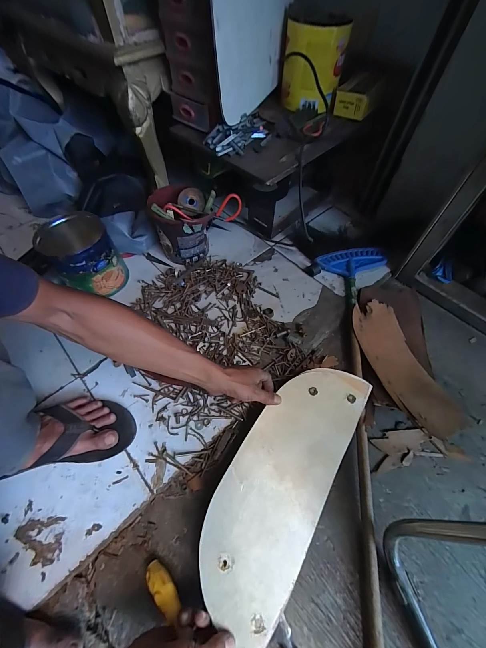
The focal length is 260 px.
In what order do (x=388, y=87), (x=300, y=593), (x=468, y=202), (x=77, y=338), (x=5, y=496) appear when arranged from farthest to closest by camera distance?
1. (x=388, y=87)
2. (x=468, y=202)
3. (x=5, y=496)
4. (x=300, y=593)
5. (x=77, y=338)

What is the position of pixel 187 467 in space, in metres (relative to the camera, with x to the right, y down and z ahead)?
(-0.102, 0.267, 0.488)

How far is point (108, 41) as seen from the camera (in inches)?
20.35

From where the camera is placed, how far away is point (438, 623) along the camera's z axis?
1.260 feet

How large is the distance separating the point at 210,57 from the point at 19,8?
1.967ft

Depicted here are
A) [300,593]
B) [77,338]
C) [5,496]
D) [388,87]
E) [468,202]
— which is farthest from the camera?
[388,87]

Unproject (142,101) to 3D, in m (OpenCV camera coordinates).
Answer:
(-0.222, -0.492, 0.580)

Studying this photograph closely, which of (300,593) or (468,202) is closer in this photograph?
(300,593)

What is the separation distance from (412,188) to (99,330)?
0.860 meters

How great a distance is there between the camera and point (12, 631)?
1.165ft

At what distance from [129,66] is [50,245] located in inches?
15.63

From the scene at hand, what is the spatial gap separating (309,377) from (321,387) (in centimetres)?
3.0

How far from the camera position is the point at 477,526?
11.43 inches

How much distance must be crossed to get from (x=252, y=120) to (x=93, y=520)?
2.907ft

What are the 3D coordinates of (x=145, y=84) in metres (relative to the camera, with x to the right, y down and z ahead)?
(-0.218, -0.536, 0.587)

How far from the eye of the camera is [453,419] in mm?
492

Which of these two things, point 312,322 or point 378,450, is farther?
point 312,322

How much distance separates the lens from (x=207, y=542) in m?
0.397

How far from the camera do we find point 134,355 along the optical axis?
0.386 meters

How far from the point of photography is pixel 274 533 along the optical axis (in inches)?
15.92

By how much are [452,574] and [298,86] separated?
1.040 m

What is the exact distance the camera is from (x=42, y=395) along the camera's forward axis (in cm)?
54.4

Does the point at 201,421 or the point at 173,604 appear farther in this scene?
the point at 201,421
